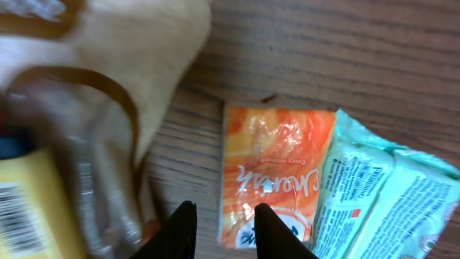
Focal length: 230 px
**Question:** To wedge a folded napkin into the gap between the orange sachet near <277, 173> and the teal packet near <389, 194>, which side of the teal packet near <389, 194> should it go against, from the camera's view: left or right?
**Answer:** left

**Question:** Sweeping the orange sachet near <277, 173> closer to the teal packet near <389, 194>: fingers go on which side of the orange sachet near <277, 173>, left or right, in the camera view?
**Answer:** left

